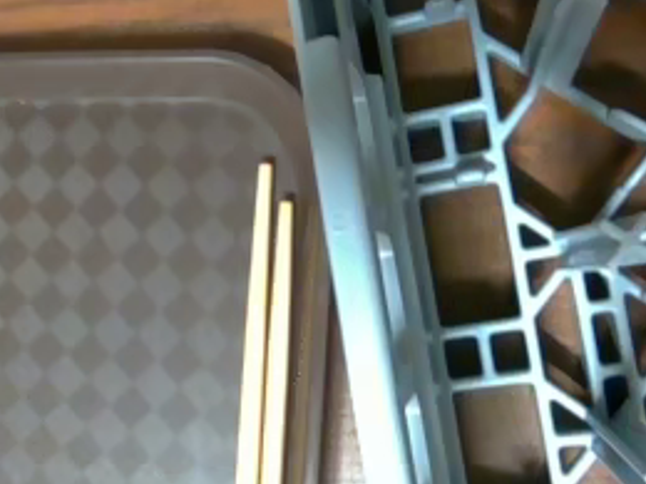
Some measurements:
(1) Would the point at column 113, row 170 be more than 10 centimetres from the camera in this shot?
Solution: yes
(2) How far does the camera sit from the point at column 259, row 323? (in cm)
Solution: 27.3 centimetres
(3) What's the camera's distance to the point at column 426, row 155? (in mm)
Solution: 257 millimetres
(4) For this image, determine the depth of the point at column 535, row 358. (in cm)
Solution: 24.4 centimetres
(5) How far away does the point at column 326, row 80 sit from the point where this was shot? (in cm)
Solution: 17.5 centimetres
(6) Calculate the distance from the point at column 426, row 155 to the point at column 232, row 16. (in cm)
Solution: 8.7 centimetres
